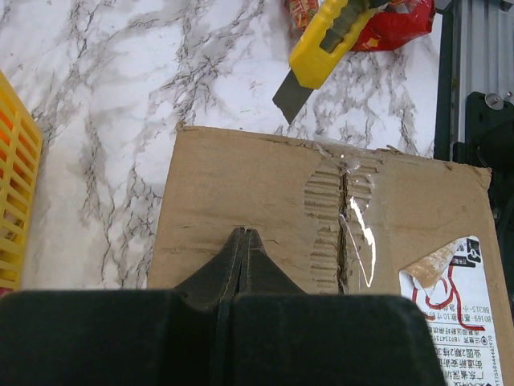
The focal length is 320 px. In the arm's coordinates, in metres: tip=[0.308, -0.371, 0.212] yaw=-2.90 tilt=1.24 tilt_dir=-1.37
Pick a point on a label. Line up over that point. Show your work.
Label: pixel (455, 305)
Spot straight below the gripper: (228, 280)
Offset right in the image: about 0.110 m
Offset up in the image: about -0.031 m
Image right, in the arm's axes = (cos(yaw), sin(yaw)) = (cos(-2.90), sin(-2.90)) = (-0.971, -0.239)
Image up, in the arm's axes = (-sin(yaw), cos(yaw)) = (0.239, -0.971)
Move = offset right * image right + offset up * image up = 0.110 * (-0.971, -0.239) + (-0.031) * (0.239, -0.971) = (-0.114, 0.004) m
New position = tip + move = (0.308, -0.371) + (-0.114, 0.004) = (0.194, -0.367) m
Distance to move = sqrt((-0.114)^2 + 0.004^2) = 0.114 m
Lined up before moving (within 0.02 m)? 0.114 >= 0.02, so no
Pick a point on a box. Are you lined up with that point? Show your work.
Box: pixel (402, 225)
Spot straight below the gripper: (228, 280)
Offset right in the image: about 0.086 m
Offset up in the image: about 0.010 m
Image right, in the arm's axes = (cos(yaw), sin(yaw)) = (cos(-2.90), sin(-2.90)) = (-0.971, -0.239)
Image up, in the arm's axes = (-sin(yaw), cos(yaw)) = (0.239, -0.971)
Move = offset right * image right + offset up * image up = 0.086 * (-0.971, -0.239) + 0.010 * (0.239, -0.971) = (-0.081, -0.030) m
New position = tip + move = (0.308, -0.371) + (-0.081, -0.030) = (0.227, -0.401) m
Distance to move = sqrt((-0.081)^2 + (-0.030)^2) = 0.086 m
Lined up (within 0.02 m)? 0.086 >= 0.02, so no
